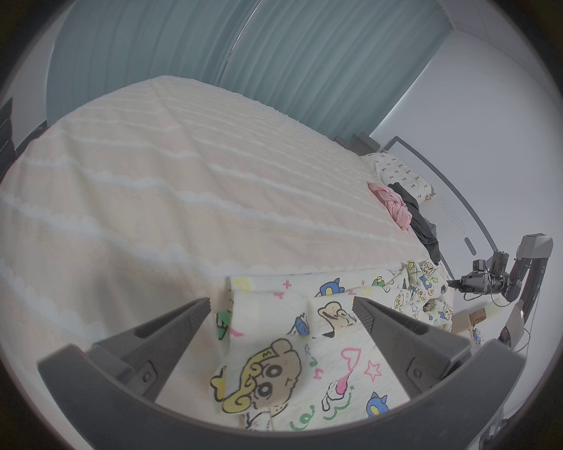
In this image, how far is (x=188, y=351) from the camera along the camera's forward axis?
7.2 centimetres

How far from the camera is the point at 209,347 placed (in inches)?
3.12

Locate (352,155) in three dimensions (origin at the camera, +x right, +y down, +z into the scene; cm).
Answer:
(58.3, -57.7, 110.5)

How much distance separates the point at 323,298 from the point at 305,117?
1.458m

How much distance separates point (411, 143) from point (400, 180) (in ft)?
1.643

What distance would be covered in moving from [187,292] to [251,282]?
0.166 feet

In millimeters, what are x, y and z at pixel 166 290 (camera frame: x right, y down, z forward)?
(-81, 46, 87)

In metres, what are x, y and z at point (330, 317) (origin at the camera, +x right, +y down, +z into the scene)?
(0.047, 0.088, 0.129)

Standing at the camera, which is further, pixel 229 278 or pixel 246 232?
pixel 246 232

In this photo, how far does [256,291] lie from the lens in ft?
0.376

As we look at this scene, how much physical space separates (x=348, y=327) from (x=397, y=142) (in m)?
1.806

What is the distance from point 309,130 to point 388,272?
0.951 metres

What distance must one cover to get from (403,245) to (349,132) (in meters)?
1.542

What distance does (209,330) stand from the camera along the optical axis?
8.7 centimetres

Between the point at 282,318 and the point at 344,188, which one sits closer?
the point at 282,318

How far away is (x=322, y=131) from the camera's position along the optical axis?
52.18 inches

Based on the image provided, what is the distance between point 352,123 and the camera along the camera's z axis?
52.90 inches

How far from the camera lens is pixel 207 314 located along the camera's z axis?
0.085 m

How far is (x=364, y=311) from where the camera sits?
79 millimetres

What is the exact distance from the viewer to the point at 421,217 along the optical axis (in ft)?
2.243

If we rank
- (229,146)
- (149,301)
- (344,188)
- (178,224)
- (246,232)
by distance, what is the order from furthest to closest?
(344,188)
(229,146)
(246,232)
(178,224)
(149,301)

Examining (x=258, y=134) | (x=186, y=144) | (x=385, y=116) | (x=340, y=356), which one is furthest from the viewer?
(x=385, y=116)

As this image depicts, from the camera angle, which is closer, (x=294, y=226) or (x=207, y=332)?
(x=207, y=332)
